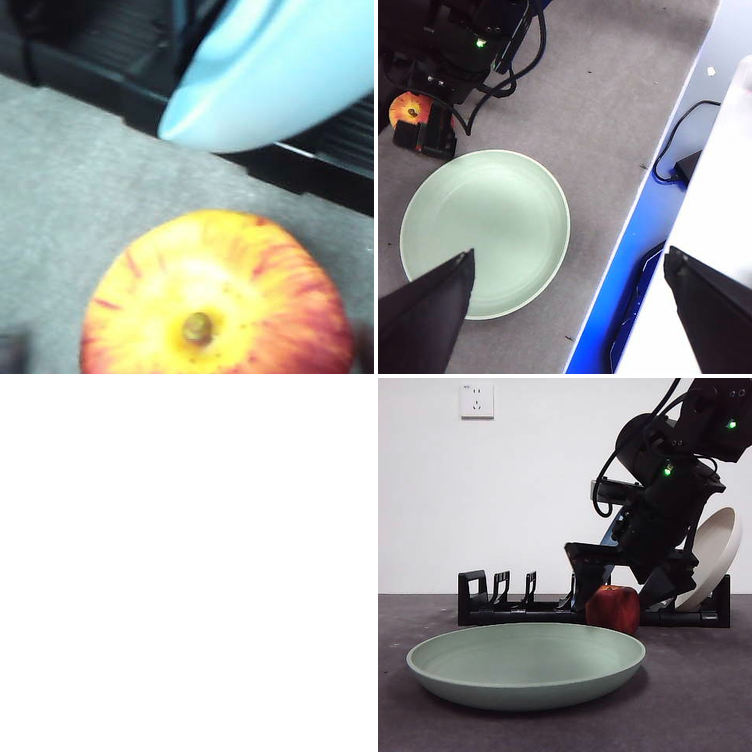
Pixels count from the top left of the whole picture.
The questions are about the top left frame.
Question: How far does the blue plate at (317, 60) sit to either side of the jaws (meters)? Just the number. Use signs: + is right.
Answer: +0.019

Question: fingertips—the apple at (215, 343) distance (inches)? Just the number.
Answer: 1.0

